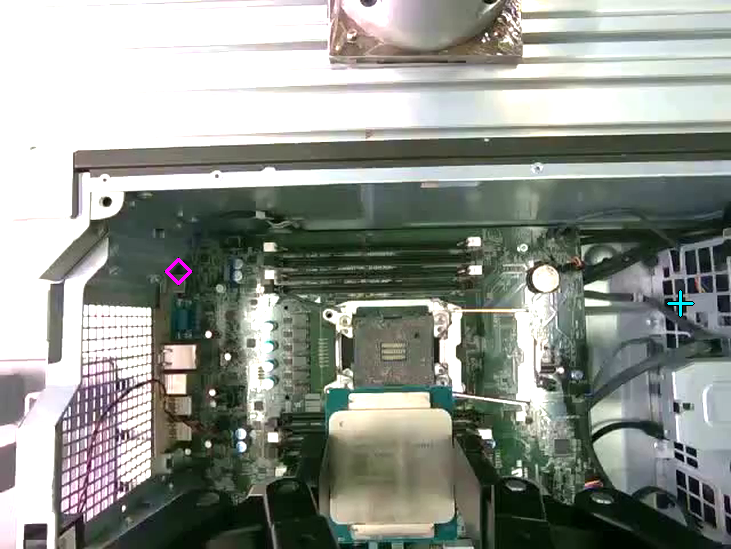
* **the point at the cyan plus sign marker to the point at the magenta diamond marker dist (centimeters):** 35.8
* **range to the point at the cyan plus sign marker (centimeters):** 32.1
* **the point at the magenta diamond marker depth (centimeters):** 32.1
